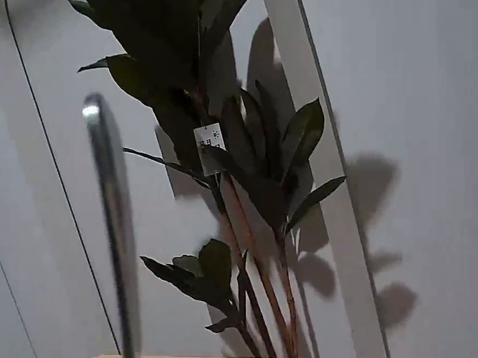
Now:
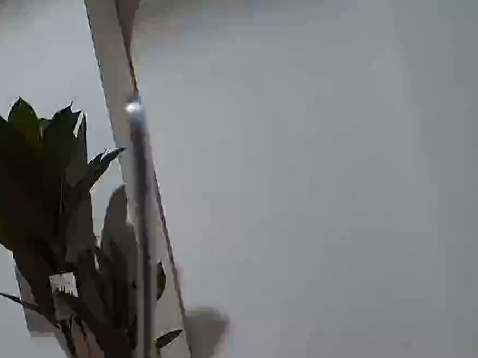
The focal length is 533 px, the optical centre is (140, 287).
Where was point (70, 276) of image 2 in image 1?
[215, 128]
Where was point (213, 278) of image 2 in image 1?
[374, 124]
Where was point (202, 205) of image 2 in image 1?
[361, 33]
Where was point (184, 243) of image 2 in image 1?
[341, 81]
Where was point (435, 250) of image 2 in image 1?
out of view
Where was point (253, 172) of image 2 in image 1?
out of view
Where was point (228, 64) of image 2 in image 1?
out of view
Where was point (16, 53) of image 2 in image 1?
out of view
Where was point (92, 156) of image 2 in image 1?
out of view
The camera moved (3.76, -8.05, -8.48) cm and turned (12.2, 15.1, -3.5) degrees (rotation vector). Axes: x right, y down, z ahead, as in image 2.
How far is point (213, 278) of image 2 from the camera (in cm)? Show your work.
In image 1: (374, 124)
Lens distortion: too large to triangulate
Depth by eye: about 166.6 cm
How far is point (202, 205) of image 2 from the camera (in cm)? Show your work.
In image 1: (361, 33)
Lens distortion: too large to triangulate
Depth by eye: about 164.9 cm
